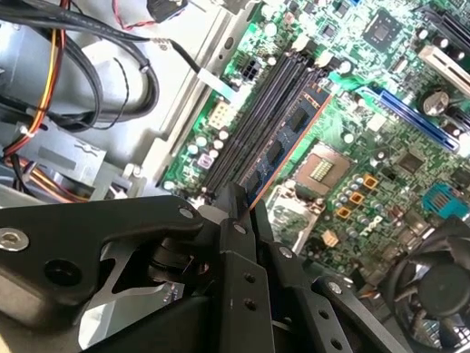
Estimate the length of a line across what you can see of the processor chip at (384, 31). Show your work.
Physical span: about 2.2 cm
Endpoints: (371, 22), (394, 39)
Span in pixels = sqrt((394 - 371)^2 + (39 - 22)^2) = 29 px
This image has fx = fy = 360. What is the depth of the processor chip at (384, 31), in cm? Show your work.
Depth = focal length * physical span / span in pixels = 360 * 2.2 / 29 = 27.3 cm
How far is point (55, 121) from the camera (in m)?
0.250
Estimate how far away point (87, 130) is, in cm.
30.5
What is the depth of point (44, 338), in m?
0.065
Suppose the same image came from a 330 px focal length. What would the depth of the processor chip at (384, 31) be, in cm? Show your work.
Depth = focal length * physical span / span in pixels = 330 * 2.2 / 29 = 25.0 cm
